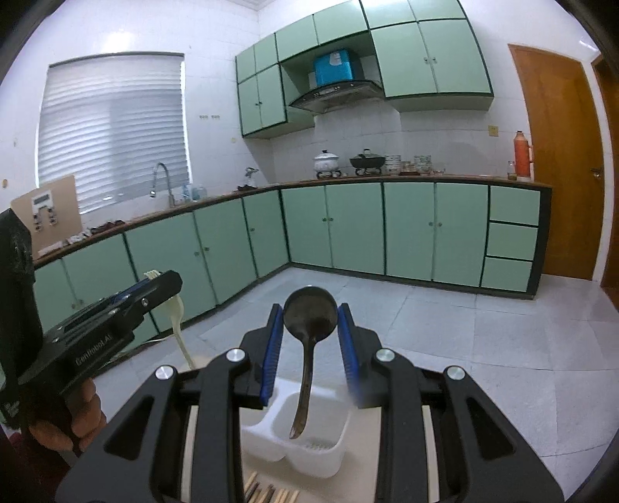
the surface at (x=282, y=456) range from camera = 0.7 ft
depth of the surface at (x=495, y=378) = 2.3 ft
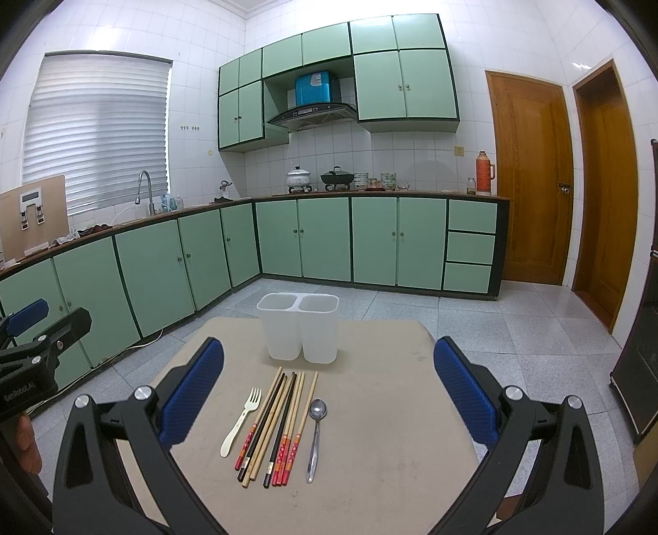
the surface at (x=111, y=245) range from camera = 3.5 ft
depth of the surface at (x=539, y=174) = 5.2 ft
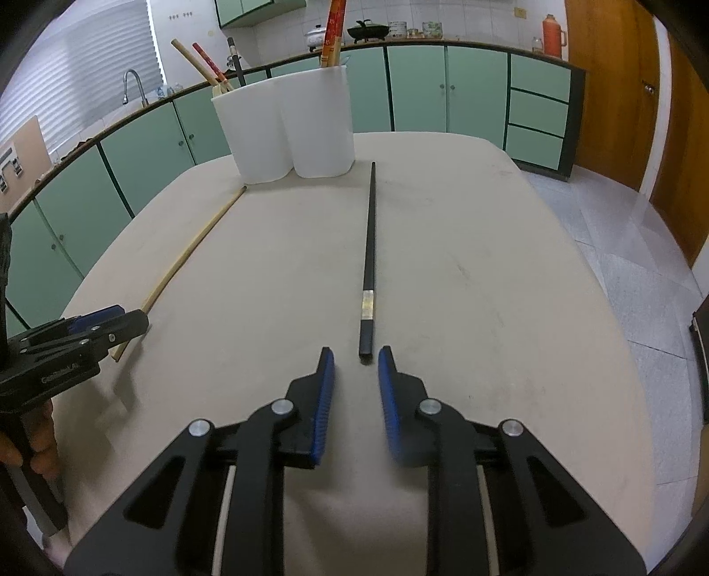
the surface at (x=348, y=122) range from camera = 0.8 ft
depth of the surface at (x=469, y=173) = 0.8 ft
